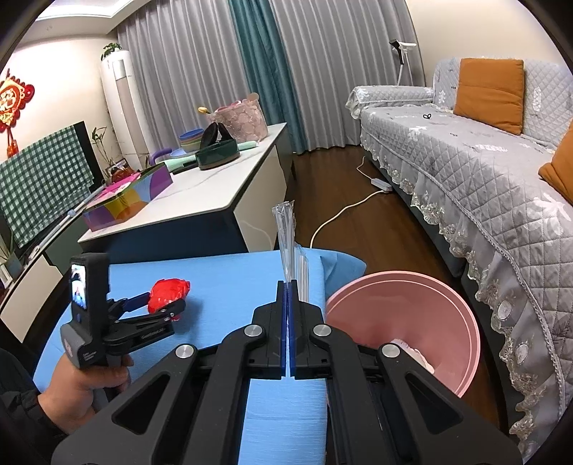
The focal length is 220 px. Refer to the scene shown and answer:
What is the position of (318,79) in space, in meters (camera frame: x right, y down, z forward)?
(0.293, -1.436, 1.651)

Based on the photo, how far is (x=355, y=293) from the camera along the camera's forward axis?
337 mm

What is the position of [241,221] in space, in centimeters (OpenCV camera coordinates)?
(-8.5, -2.4, 41.0)

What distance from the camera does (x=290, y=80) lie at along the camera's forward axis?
1670 mm

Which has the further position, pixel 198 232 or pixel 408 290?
pixel 198 232

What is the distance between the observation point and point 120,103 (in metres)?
1.349

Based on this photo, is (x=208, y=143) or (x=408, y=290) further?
(x=208, y=143)

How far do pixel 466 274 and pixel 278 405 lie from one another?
57.3cm

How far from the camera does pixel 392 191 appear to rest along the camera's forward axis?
109.5cm

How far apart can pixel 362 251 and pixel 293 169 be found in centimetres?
93.9

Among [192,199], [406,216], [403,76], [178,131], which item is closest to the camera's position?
[192,199]

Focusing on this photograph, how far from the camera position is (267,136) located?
0.906m

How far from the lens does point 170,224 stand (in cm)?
38.5

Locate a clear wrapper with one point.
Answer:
(287,233)

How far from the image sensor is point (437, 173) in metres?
0.517

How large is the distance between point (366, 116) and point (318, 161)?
2.152ft

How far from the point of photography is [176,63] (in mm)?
1536

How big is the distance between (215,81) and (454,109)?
2033mm
